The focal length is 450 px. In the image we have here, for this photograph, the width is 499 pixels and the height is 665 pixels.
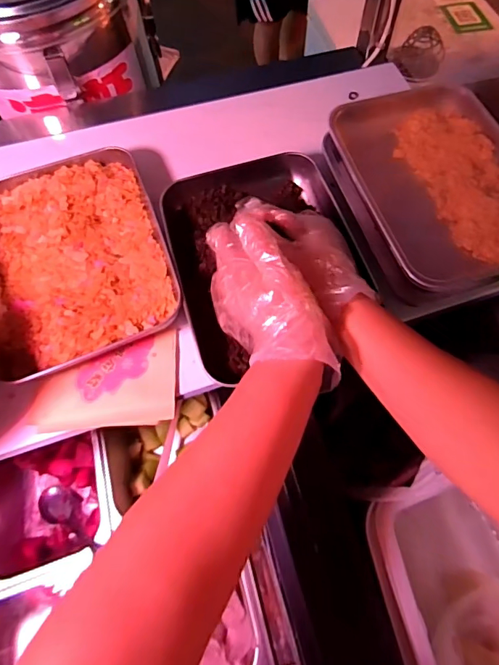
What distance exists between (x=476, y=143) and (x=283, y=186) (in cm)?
24.4

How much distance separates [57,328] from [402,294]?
364 millimetres

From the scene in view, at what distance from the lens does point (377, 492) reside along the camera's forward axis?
1.642 feet

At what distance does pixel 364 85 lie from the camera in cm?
62.1

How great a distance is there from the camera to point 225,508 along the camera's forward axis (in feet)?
1.062

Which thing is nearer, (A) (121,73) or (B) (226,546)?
(B) (226,546)

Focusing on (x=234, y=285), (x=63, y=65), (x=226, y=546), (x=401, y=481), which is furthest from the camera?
(x=63, y=65)

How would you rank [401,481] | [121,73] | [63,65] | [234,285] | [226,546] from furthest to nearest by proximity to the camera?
[121,73]
[63,65]
[401,481]
[234,285]
[226,546]

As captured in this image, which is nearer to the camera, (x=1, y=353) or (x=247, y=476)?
(x=247, y=476)

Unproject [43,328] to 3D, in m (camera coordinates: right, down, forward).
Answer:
(-0.217, -0.015, 0.504)

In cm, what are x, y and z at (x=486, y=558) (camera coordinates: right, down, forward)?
(29.6, 26.2, 62.4)

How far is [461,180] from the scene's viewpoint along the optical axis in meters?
0.490

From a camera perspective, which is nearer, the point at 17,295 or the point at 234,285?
the point at 234,285

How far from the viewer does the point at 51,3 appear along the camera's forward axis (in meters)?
0.543

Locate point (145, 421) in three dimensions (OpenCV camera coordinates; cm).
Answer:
(-10.1, 7.6, 48.8)

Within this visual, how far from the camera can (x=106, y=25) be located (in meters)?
0.609

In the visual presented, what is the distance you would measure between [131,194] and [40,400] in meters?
0.250

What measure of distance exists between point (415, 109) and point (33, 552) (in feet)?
2.500

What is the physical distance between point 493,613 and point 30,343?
1.872 feet

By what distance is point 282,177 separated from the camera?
55.6cm

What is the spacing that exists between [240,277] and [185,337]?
139mm

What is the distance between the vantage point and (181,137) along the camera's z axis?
23.70 inches

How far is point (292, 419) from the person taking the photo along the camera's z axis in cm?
36.0
